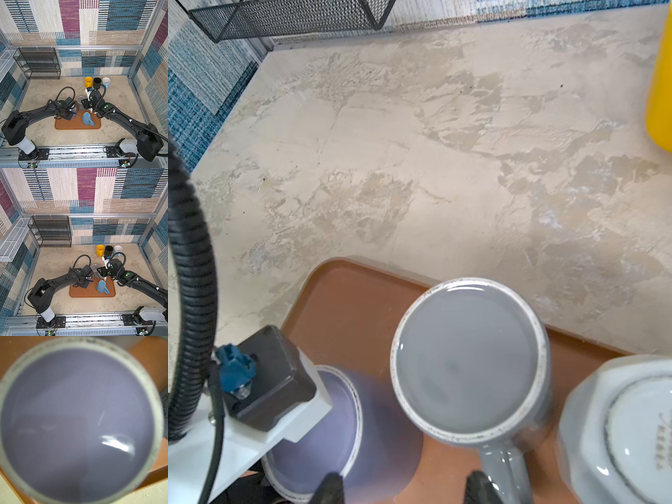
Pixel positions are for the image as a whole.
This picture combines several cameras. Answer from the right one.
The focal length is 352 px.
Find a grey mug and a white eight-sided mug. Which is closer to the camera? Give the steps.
Grey mug: at (469, 361), depth ≈ 16.6 cm
White eight-sided mug: at (666, 453), depth ≈ 12.6 cm
Compare the depths: 12.6 < 16.6
Closer to the camera: white eight-sided mug
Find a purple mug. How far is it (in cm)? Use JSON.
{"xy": [375, 437], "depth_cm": 21.6}
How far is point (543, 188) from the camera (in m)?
0.315
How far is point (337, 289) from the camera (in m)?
0.359
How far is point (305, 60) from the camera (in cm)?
57.1
